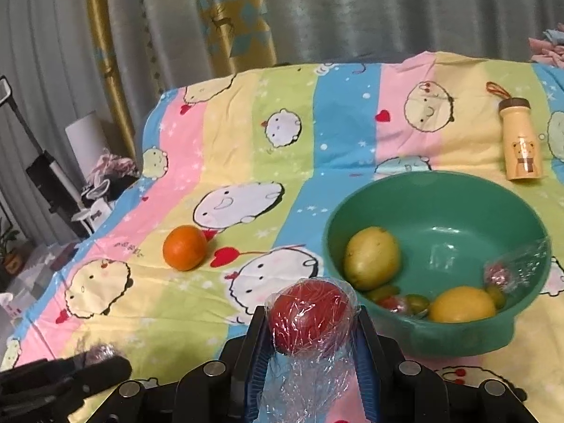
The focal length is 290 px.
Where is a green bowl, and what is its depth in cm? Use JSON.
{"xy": [451, 224], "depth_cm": 31.3}
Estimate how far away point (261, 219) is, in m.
0.436
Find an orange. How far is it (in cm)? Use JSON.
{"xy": [185, 245], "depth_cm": 35.5}
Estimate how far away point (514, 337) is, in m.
0.202
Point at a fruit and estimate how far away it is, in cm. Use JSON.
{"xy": [373, 254], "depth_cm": 26.6}
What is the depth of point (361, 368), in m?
0.090
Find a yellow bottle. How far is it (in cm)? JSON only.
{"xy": [522, 150], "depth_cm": 35.6}
